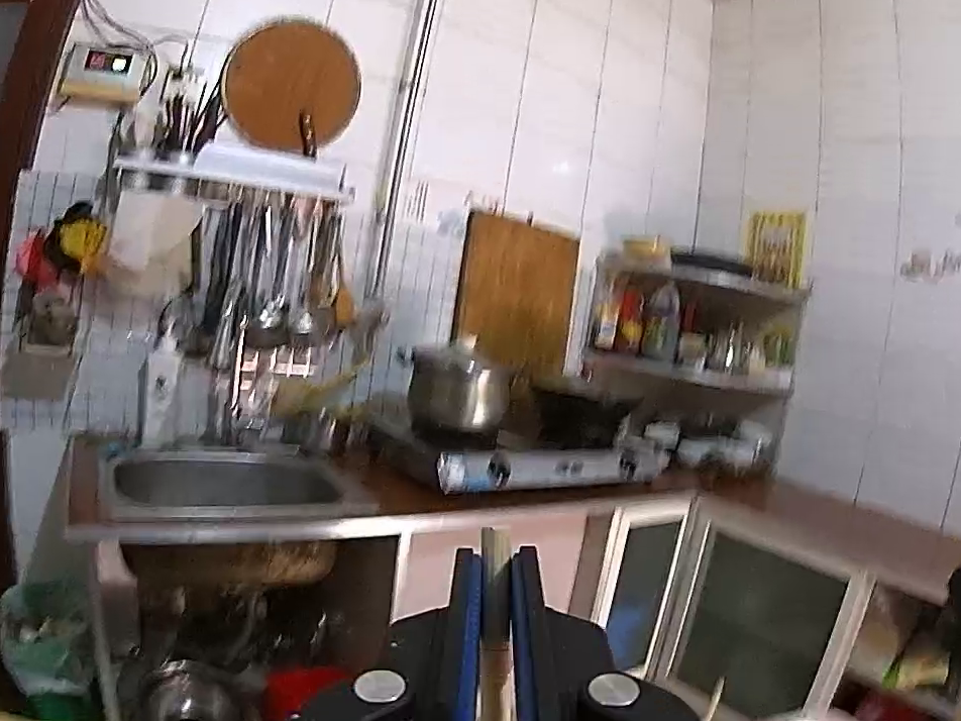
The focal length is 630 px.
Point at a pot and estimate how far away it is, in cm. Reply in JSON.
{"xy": [457, 389], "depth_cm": 139.7}
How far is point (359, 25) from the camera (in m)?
1.434
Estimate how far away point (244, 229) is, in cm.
133.2
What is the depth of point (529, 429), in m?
1.701
